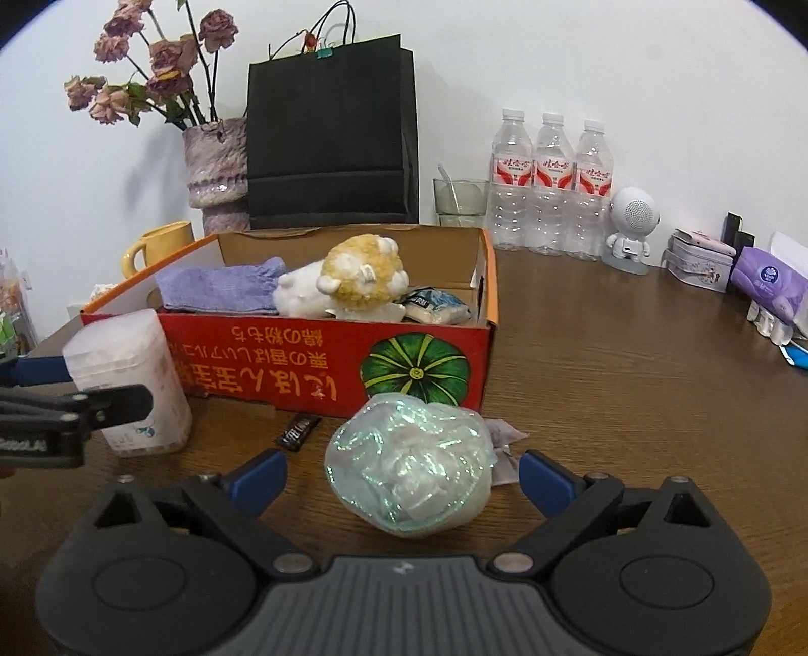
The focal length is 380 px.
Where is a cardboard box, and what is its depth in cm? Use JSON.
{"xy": [301, 365], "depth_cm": 21.2}
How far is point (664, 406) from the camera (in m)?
0.235
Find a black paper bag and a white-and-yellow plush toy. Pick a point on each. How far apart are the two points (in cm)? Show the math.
Black paper bag: pixel (332, 128), depth ≈ 44.7 cm
White-and-yellow plush toy: pixel (363, 274), depth ≈ 24.9 cm
Difference in the image plane ≈ 27.9 cm
Depth difference = 44.7 - 24.9 = 19.8 cm
Straight-line distance = sqrt(difference in the image plane^2 + depth difference^2) = sqrt(27.9^2 + 19.8^2) = 34.2 cm
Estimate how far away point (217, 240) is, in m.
0.418
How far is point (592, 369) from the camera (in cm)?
27.9
